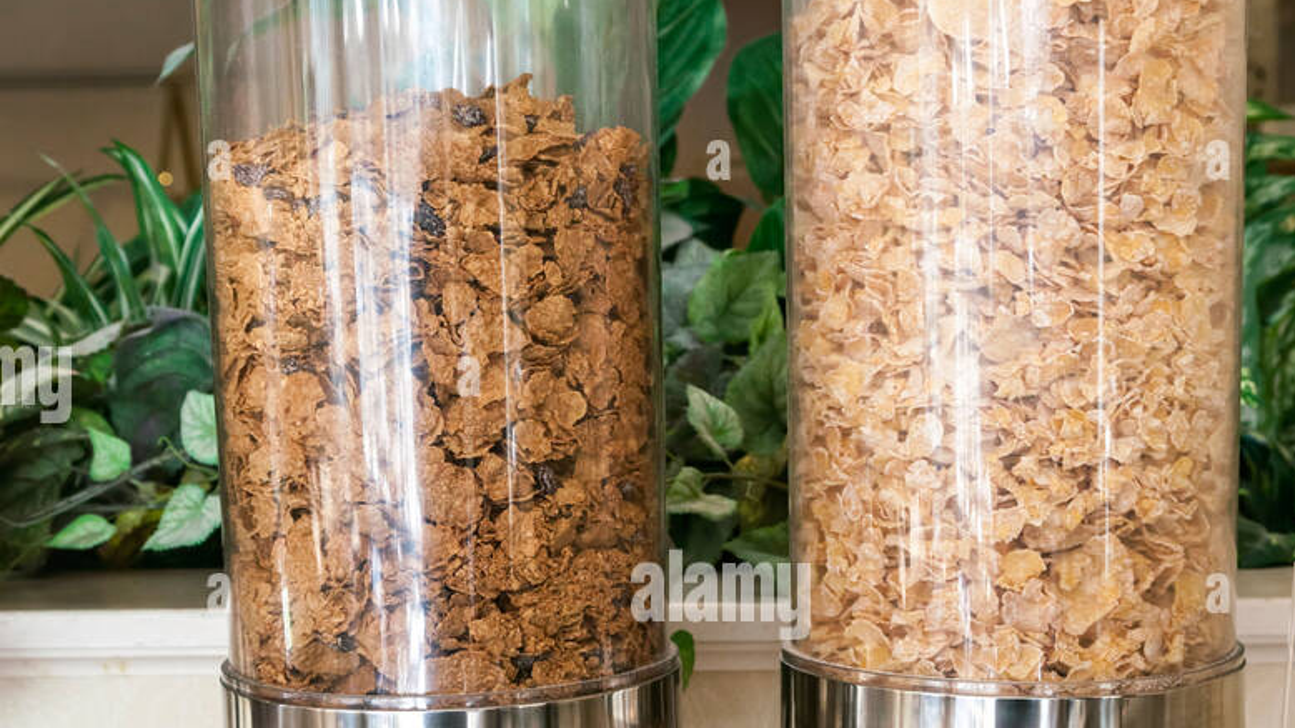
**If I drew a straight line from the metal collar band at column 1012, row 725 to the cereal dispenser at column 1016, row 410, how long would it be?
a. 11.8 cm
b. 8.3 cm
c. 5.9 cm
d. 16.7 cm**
a

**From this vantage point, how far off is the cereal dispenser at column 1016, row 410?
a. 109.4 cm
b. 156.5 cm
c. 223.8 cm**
a

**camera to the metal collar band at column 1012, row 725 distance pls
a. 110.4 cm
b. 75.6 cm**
a

